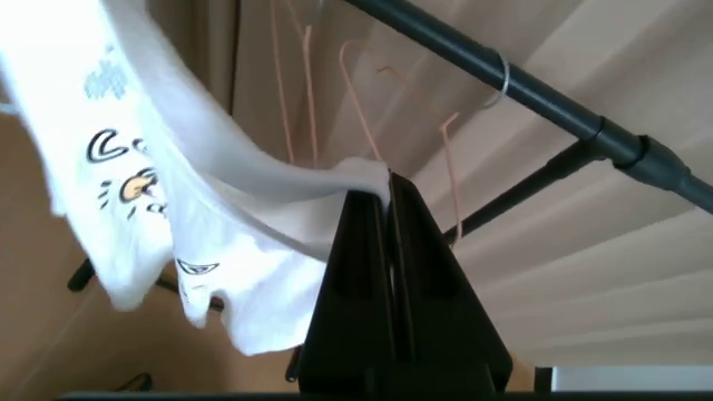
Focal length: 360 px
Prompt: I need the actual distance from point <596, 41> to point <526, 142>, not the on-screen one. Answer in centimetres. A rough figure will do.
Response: ~21 cm

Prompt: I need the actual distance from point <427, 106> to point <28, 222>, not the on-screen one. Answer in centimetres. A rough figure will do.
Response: ~130 cm

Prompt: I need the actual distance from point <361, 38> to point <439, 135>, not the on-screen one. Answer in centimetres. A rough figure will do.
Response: ~21 cm

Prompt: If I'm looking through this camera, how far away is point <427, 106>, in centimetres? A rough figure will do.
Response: That's 59 cm.

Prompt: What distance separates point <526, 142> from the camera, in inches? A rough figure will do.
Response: Close to 24 in.

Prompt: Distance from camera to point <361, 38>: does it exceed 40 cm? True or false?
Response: true

